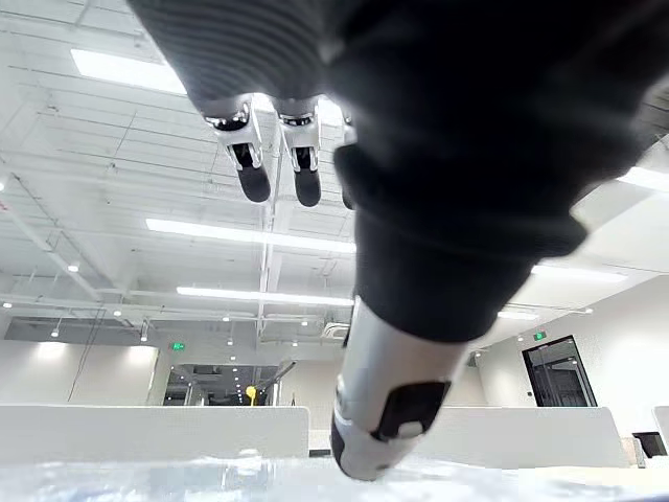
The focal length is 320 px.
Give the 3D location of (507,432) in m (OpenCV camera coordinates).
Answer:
(0.511, 0.536, 0.994)

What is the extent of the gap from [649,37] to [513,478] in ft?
0.751

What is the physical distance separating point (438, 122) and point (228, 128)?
3.99 inches

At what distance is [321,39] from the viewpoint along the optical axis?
48 mm

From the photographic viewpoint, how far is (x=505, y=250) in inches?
1.97

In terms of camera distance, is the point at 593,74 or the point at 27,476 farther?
the point at 27,476

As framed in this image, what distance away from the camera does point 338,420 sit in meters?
0.076

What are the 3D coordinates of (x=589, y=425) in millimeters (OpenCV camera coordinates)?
(813, 545, 1052)

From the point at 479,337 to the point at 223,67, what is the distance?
0.249 ft

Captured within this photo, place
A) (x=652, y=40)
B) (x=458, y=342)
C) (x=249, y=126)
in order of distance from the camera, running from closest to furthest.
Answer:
(x=652, y=40), (x=458, y=342), (x=249, y=126)

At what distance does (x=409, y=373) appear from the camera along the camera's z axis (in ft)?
0.197

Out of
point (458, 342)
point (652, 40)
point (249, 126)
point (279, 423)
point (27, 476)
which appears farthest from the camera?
point (279, 423)

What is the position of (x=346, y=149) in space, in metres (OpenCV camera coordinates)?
(0.000, -0.019, 0.054)

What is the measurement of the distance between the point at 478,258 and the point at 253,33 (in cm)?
5.6

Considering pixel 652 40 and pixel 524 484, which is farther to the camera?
pixel 524 484

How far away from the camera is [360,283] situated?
6.2cm

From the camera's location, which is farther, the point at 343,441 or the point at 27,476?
the point at 27,476

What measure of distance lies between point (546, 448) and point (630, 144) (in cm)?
127.6

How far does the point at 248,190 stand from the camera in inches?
7.30

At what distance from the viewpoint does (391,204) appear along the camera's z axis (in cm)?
4.9

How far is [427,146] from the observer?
0.151 feet

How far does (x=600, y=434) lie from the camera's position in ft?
3.442
